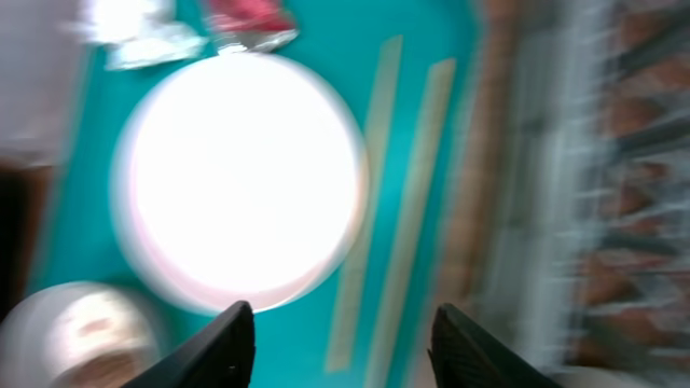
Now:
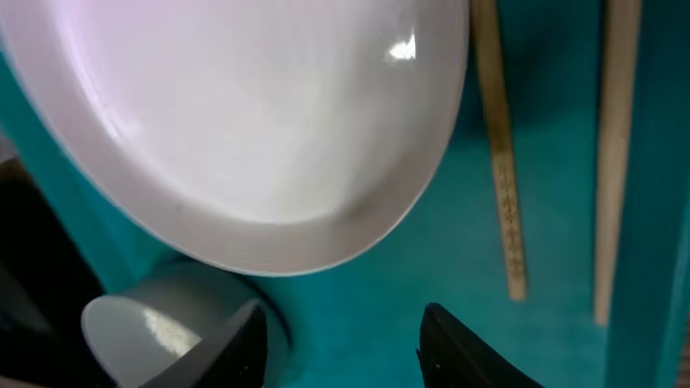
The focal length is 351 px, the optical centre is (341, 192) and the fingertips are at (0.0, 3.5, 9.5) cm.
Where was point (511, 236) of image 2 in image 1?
[342, 329]
